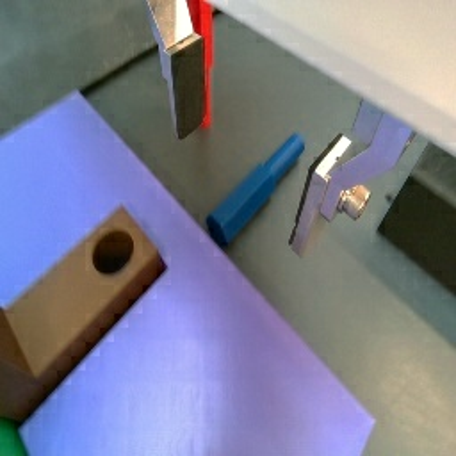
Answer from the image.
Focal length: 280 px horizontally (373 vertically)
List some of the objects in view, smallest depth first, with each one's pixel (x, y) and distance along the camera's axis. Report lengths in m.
brown block with hole: [50, 328], 0.113 m
purple board: [202, 364], 0.118 m
blue plastic peg: [243, 203], 0.200 m

